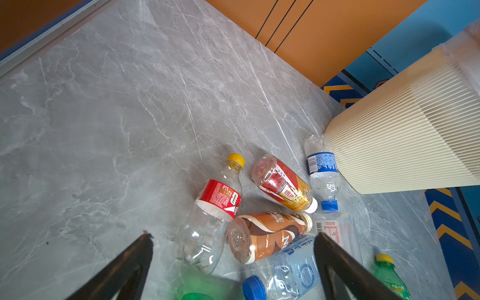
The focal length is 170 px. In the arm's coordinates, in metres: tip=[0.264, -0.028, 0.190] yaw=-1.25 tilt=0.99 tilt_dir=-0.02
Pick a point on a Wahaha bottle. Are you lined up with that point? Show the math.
Wahaha bottle: pixel (202, 233)
Spot straight below the gripper: (182, 238)
Error right in the picture ≈ 0.020 m
Error up in the picture ≈ 0.005 m
Picture right, in the arm's axes = (cos(yaw), sin(yaw)) = (cos(-1.25), sin(-1.25)) = (0.315, -0.949)
Picture up, in the arm's axes = (-sin(yaw), cos(yaw)) = (0.949, 0.315)
Move = error right · picture right + error up · picture up = 0.020 · (0.315, -0.949) + 0.005 · (0.949, 0.315) = (0.011, -0.017) m
New position = tip + move = (0.264, -0.028) + (0.011, -0.017) = (0.275, -0.045) m
Distance to move = √(0.011² + (-0.017)²) = 0.02025 m
Lined up (within 0.02 m)? 0.02025 ≥ 0.02, so no
